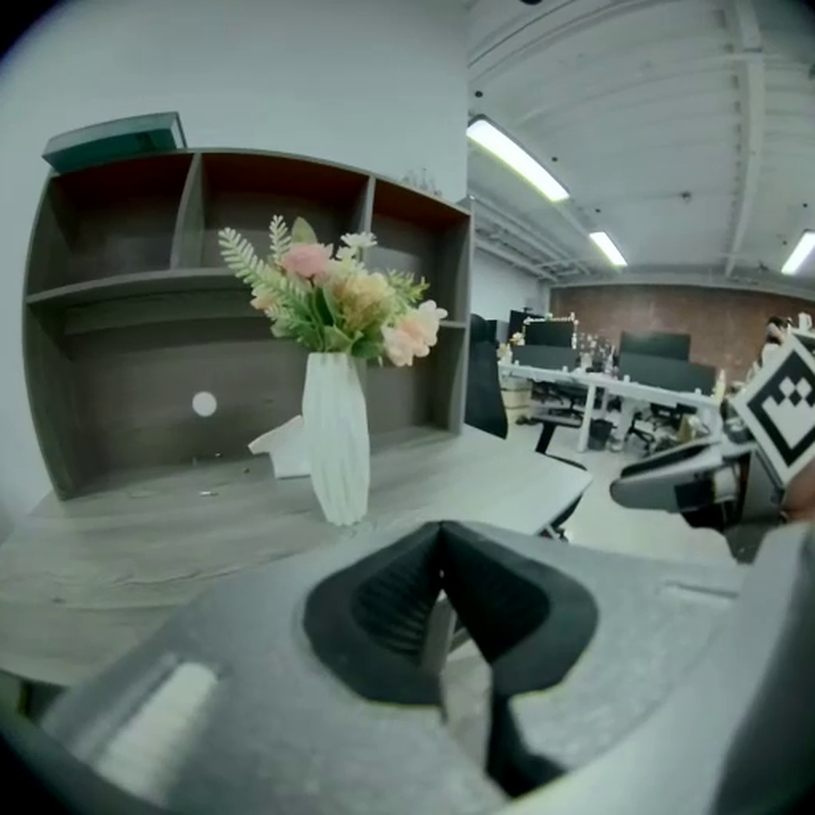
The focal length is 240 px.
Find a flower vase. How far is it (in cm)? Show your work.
Location: (335, 456)
Endpoints: (304, 440), (370, 440)
Size in the image = 370 - 304 = 66 px
True size: about 7.1 cm
Distance = focal length * true size / size in the image = 240 * 7.1 / 66 = 25.8 cm
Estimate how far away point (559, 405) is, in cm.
388.5
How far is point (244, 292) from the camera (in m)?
0.36
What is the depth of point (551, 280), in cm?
450.5
